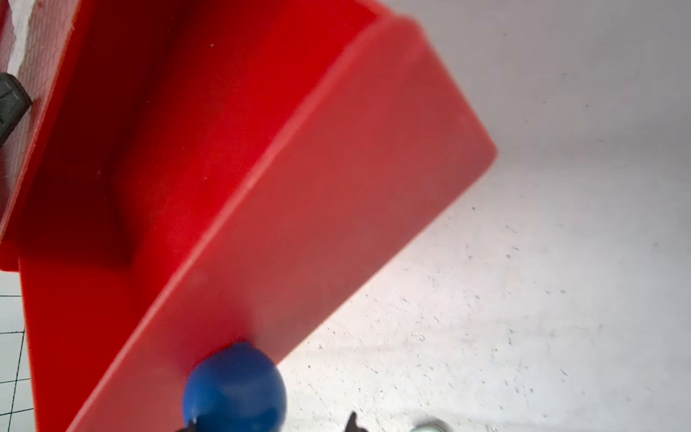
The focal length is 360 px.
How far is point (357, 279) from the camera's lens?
0.367ft

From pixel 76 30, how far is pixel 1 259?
118 millimetres

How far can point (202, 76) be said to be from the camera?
0.594 ft

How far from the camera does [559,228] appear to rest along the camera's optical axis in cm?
23.2

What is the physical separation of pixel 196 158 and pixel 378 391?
0.201m

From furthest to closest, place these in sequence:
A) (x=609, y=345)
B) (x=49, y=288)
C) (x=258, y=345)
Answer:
1. (x=609, y=345)
2. (x=49, y=288)
3. (x=258, y=345)

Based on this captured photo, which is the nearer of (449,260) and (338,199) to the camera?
(338,199)

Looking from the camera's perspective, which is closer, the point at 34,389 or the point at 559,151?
the point at 34,389

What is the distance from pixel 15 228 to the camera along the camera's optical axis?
15.4 cm

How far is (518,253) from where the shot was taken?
0.240 m

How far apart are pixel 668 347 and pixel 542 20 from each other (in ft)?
0.597

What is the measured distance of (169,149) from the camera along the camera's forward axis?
0.626ft

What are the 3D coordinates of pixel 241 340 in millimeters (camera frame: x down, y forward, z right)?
(34, 98, -31)

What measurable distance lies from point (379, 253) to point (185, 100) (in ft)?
0.475

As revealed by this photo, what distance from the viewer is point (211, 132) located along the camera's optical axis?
172mm

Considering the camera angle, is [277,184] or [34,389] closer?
[277,184]

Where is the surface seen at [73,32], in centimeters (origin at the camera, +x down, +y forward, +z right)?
(-6.2, 11.4, -9.7)

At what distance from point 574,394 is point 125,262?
264 mm

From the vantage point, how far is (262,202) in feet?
0.213

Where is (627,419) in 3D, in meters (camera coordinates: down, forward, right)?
(0.095, 0.202, 0.135)

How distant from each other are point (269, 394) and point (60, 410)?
0.369 feet

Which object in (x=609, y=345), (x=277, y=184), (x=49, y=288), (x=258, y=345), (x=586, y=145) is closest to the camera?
(x=277, y=184)

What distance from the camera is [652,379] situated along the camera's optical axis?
20.1 cm
